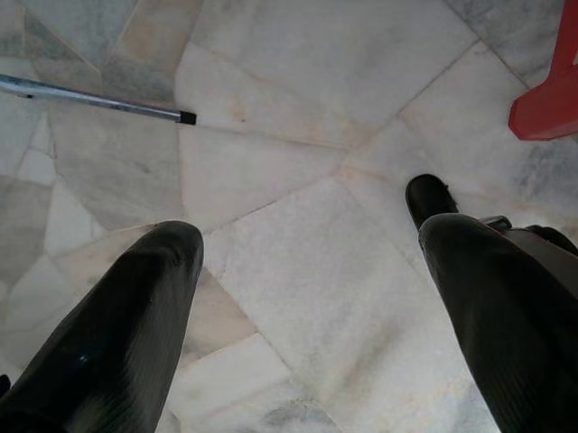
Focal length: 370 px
So how far away from us is the marble floor at column 299, row 117 in this picture?
=> The camera is 64.7 centimeters from the marble floor at column 299, row 117.
How far does the camera sit from the metal rod at column 89, row 96?
=> Close to 58.9 centimeters.
Is the camera more than 40 centimeters away from point column 353, row 331? True or false?
=> true
So how far away from us is point column 391, row 146 in this picture?
=> Its depth is about 62.0 centimeters.
distance from camera to point column 333, row 280?
=> Estimated at 67.5 centimeters.
